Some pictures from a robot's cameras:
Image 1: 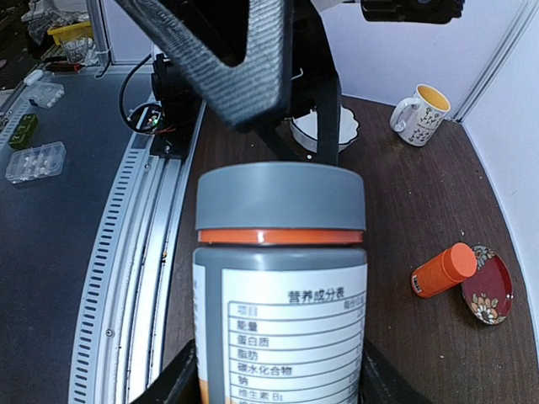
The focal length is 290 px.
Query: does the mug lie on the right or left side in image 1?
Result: Right
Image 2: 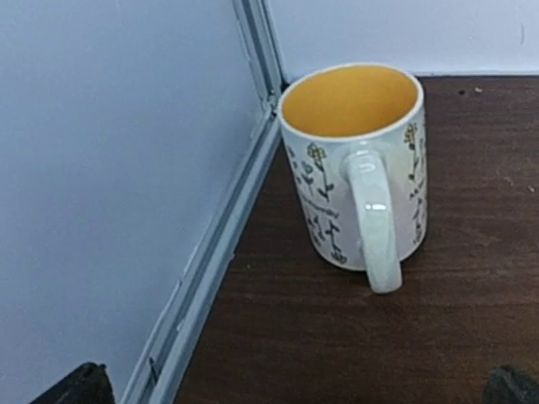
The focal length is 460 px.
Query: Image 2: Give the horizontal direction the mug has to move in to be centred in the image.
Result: Left
